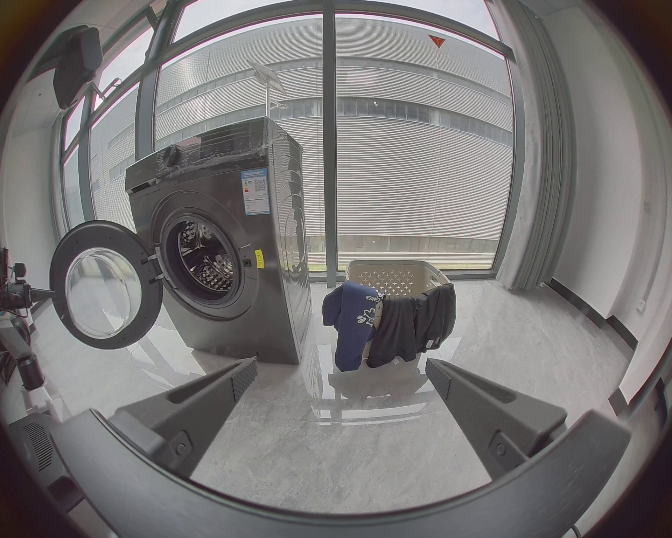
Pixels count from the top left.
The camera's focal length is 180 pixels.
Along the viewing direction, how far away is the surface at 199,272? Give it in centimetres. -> About 61.6 cm.
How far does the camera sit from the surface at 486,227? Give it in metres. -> About 1.233 m.
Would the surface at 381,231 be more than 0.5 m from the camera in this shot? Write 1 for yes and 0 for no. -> 1
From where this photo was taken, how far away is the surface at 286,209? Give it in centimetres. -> About 52.9 cm.
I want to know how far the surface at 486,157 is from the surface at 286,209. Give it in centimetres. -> About 151.2 cm.
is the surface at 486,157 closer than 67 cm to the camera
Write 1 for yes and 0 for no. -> 0
